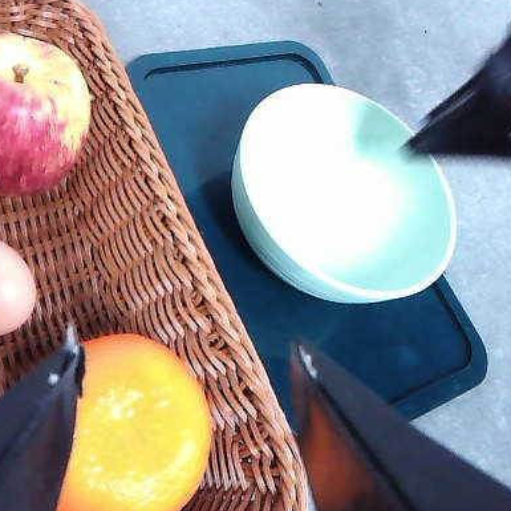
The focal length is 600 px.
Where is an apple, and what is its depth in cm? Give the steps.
Pixel: (13, 96)
Edge pixels: (13, 35), (13, 194)
Apparent span = 194 - 35 = 159 px
Physical span ~ 7.6 cm
Depth = focal length * physical span / apparent span = 600 * 7.6 / 159 = 28.7 cm
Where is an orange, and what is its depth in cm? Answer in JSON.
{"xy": [141, 447], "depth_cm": 22.7}
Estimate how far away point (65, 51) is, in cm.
32.9
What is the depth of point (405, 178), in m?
0.386
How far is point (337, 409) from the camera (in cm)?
9.7
